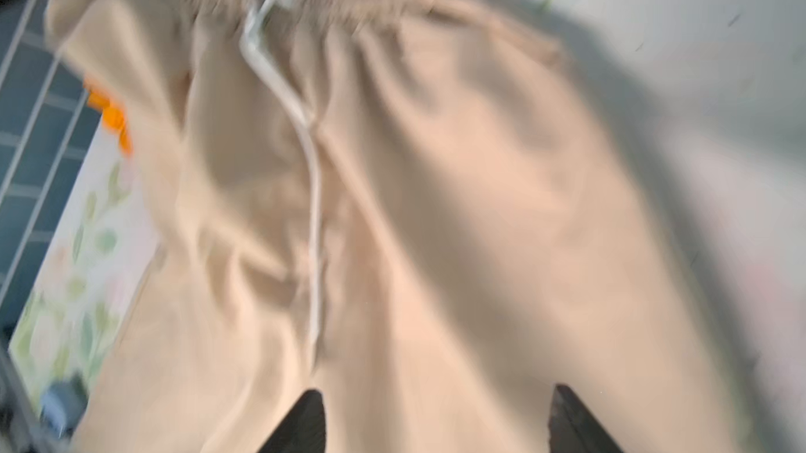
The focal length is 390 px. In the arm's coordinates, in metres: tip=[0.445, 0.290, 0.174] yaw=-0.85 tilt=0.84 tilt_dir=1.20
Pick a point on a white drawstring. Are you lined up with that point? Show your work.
White drawstring: pixel (252, 45)
Spot straight below the gripper: (545, 335)
Error right in the image ≈ -0.166 m
Error up in the image ≈ 0.176 m
Image right, in the arm's axes = (cos(yaw), sin(yaw)) = (cos(-0.85), sin(-0.85)) = (0.660, -0.751)
Image up, in the arm's axes = (-sin(yaw), cos(yaw)) = (0.751, 0.660)
Move = error right × image right + error up × image up = -0.166 × (0.660, -0.751) + 0.176 × (0.751, 0.660) = (0.023, 0.241) m
New position = tip + move = (0.445, 0.290) + (0.023, 0.241) = (0.468, 0.531) m
Distance to move = √(0.023² + 0.241²) = 0.242 m
Lined up (within 0.02 m)? 0.242 ≥ 0.02, so no
